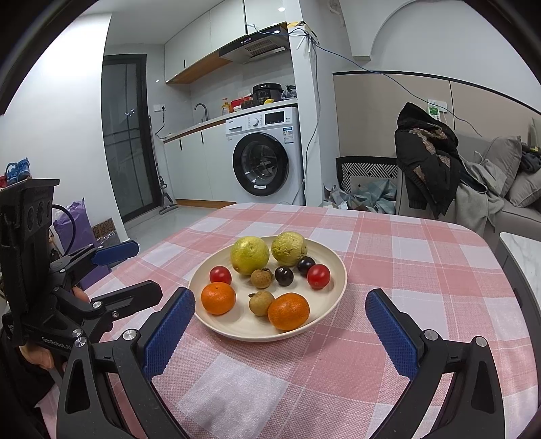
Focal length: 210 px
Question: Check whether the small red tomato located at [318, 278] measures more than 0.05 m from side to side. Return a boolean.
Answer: False

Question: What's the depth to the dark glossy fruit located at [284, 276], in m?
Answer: 0.252 m.

